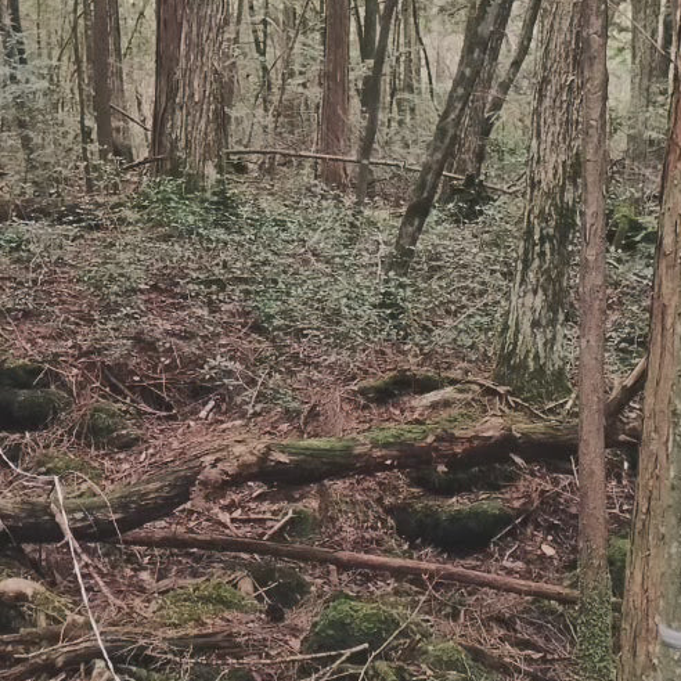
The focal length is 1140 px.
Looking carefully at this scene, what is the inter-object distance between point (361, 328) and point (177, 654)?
4561 millimetres

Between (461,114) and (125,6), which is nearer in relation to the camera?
(461,114)

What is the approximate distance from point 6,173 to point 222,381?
8088 mm

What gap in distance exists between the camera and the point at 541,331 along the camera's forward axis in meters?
7.24

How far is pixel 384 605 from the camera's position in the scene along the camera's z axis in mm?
4613

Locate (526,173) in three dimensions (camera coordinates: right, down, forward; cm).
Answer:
(115, -104, 728)

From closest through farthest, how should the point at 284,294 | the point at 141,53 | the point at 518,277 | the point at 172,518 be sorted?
the point at 172,518 → the point at 518,277 → the point at 284,294 → the point at 141,53

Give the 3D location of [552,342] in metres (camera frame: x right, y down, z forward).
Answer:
(1.31, 0.02, 7.23)

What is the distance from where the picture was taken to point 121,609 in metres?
4.45

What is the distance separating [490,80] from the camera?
1301cm

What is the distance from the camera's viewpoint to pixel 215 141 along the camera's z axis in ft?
37.1

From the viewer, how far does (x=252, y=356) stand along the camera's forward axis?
7.71 metres

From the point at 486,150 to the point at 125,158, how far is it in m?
4.97

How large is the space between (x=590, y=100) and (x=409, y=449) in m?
3.04

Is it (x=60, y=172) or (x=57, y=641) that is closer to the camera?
(x=57, y=641)

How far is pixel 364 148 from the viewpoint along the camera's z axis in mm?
10708

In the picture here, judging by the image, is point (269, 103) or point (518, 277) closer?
point (518, 277)

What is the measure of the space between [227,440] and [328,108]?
12791mm

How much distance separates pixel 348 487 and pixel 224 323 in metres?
2.68

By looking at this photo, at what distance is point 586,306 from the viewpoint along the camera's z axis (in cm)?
221

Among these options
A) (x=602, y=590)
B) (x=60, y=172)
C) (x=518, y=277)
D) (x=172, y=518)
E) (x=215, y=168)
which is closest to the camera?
(x=602, y=590)

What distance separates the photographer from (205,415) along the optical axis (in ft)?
22.8

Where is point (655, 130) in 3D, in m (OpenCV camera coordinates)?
(3.96, -2.66, 14.96)
